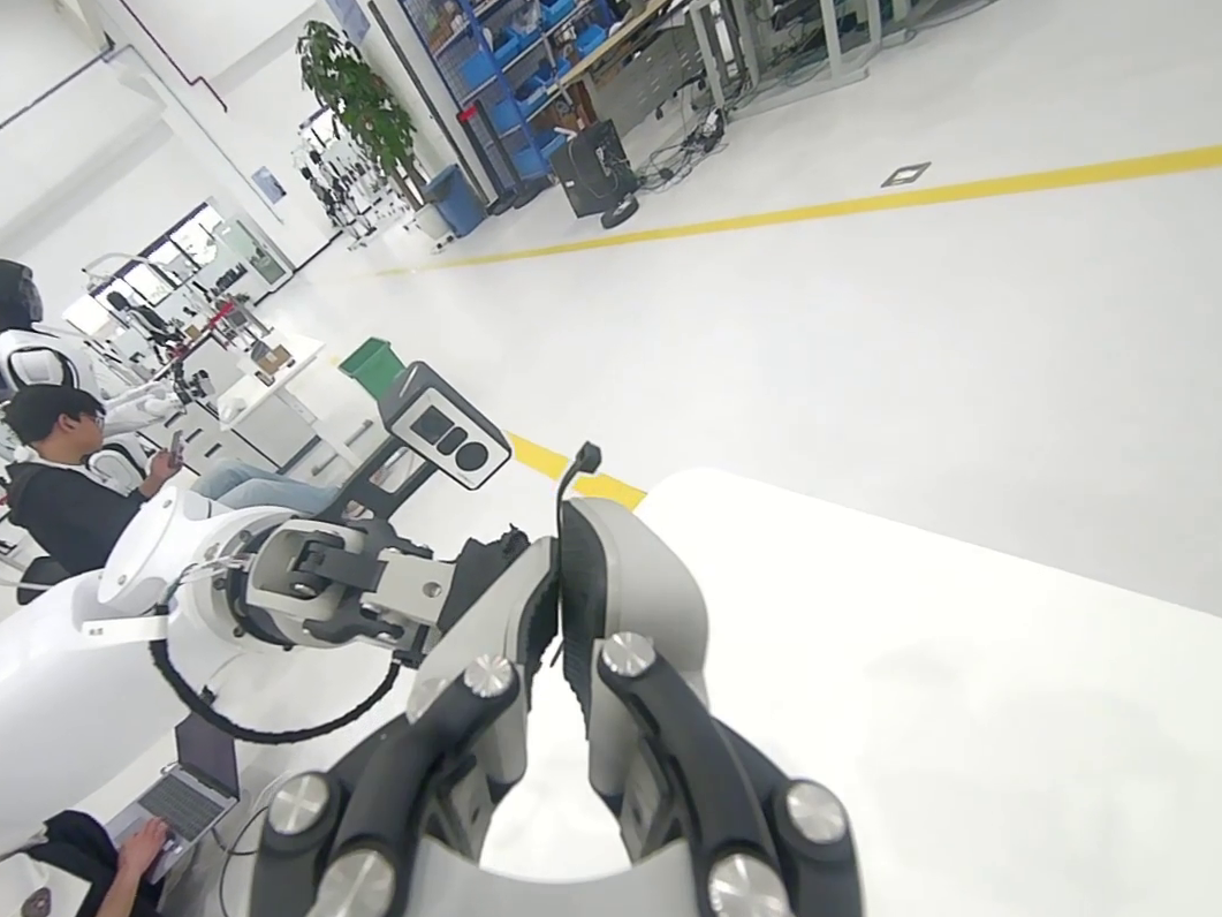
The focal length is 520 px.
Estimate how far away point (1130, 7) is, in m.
1.893
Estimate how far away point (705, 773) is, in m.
0.070
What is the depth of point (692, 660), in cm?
9.9
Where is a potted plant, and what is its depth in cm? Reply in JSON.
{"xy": [366, 108], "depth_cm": 421.4}
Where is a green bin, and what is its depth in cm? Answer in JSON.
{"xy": [371, 362], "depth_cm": 239.7}
